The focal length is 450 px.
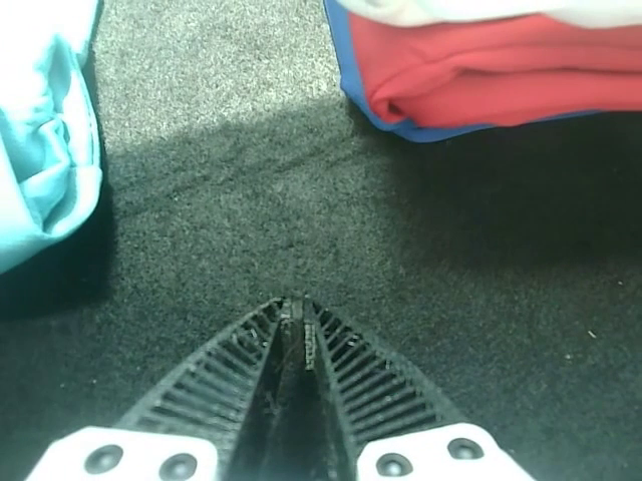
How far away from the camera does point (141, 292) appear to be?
15.2 cm

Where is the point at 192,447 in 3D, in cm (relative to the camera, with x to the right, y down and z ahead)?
(-2.0, 3.4, 7.4)

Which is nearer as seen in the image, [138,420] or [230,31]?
[138,420]

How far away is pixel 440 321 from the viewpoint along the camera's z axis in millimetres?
137

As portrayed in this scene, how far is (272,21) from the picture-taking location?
0.559ft

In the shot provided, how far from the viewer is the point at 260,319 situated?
119 millimetres

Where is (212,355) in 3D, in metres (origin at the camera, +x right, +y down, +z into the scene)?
(-0.023, 0.027, 0.102)

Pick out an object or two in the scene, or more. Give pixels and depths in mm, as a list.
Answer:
- teal shirt (41, 150): 146 mm

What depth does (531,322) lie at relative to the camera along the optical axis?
0.439 feet

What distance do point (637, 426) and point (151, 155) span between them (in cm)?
17.2

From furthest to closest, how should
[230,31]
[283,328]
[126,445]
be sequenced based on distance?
[230,31]
[283,328]
[126,445]

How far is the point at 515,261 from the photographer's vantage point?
0.139 metres

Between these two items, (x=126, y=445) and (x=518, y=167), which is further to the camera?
(x=518, y=167)

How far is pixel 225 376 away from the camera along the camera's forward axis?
0.316 ft

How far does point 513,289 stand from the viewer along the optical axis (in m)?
0.137

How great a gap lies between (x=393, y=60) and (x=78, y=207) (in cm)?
10.5

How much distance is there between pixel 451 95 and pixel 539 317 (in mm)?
69

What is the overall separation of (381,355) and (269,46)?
0.396ft
